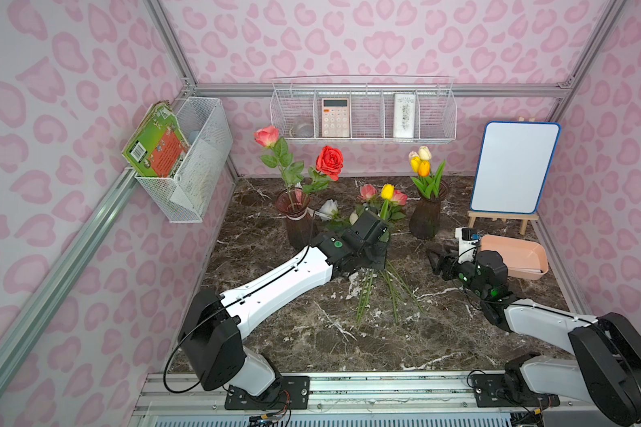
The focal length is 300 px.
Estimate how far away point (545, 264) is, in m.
0.927
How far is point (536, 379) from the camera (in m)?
0.607
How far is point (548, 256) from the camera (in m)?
1.017
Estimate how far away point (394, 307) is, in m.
0.881
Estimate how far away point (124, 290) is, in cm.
71.4
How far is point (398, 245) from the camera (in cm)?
102.6
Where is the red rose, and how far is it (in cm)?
(329, 160), 73.8 cm
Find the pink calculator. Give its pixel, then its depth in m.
(336, 113), 0.954 m
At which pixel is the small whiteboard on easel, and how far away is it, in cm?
(509, 182), 96.1 cm
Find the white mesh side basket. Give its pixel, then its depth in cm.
(185, 197), 74.0 cm
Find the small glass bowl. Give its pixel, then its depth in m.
(301, 130), 0.940 m
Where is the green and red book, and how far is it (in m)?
(157, 148), 0.729 m
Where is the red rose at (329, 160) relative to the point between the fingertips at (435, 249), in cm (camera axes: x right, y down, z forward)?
-29.2, -23.9, -14.3
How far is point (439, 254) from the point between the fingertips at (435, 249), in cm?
8.3
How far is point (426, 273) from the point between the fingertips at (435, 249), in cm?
11.7
